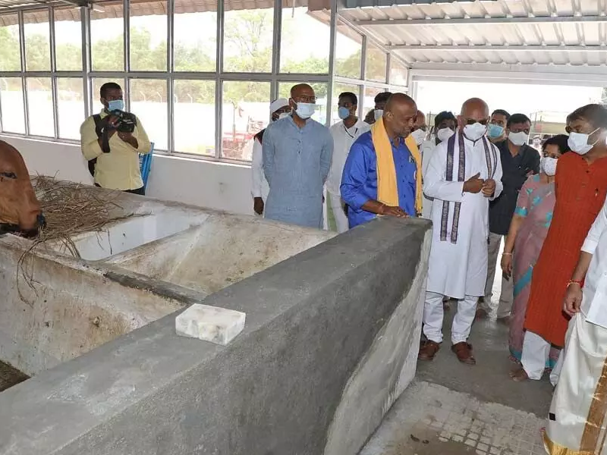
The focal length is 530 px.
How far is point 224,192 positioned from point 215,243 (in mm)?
4139

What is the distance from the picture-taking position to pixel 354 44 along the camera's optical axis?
23.2 feet

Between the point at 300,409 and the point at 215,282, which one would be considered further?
the point at 215,282

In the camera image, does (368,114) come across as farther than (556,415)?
Yes

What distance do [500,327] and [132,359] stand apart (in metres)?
3.58

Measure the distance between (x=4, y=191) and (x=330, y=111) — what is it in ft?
16.0

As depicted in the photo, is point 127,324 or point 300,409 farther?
point 127,324

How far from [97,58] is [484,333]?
24.9 feet

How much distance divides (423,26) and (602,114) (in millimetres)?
4530

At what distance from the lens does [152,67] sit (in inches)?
320

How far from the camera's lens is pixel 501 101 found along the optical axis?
8.19 m

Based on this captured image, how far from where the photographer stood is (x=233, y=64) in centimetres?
740

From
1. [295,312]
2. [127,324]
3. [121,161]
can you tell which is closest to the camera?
[295,312]

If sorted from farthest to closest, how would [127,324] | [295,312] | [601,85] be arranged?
[601,85] → [127,324] → [295,312]

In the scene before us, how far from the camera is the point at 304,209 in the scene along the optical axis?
3949mm

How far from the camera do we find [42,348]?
2689 mm

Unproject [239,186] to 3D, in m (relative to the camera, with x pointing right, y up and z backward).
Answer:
(-0.89, 0.57, -7.35)

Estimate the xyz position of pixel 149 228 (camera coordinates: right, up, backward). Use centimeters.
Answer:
(-110, -1, -378)

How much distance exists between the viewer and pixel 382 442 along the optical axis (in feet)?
8.68

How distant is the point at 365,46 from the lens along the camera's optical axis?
7.28 m

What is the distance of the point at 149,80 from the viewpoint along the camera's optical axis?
8198 mm

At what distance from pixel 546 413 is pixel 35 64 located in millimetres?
9962

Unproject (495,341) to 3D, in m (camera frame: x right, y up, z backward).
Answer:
(1.43, -0.85, -3.94)
